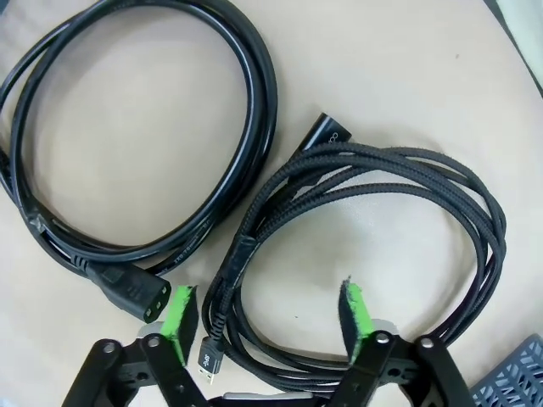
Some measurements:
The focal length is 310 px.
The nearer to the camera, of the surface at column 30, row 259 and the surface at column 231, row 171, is the surface at column 231, row 171.
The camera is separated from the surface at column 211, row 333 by 6.1 in.
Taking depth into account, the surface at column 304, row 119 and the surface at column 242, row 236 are 2.4 in apart.
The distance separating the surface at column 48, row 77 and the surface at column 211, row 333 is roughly 6.7 in.
